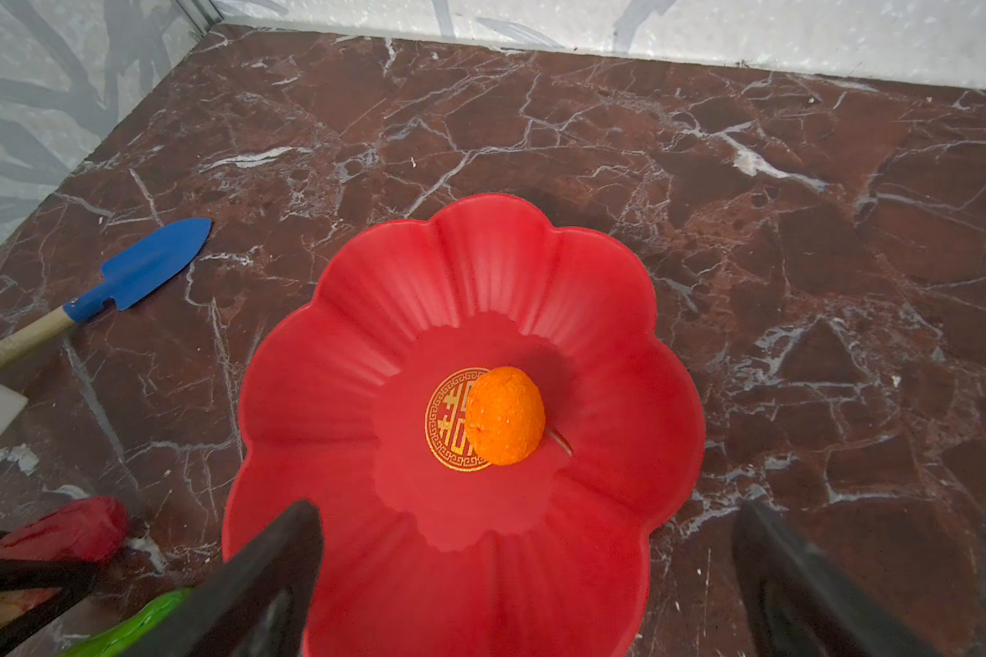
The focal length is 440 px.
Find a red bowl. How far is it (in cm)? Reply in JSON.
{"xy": [475, 561], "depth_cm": 23.6}
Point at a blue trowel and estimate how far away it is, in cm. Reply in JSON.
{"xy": [150, 262], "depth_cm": 38.8}
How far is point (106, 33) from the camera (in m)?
0.550
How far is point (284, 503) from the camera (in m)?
0.239
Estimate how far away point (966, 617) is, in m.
0.200
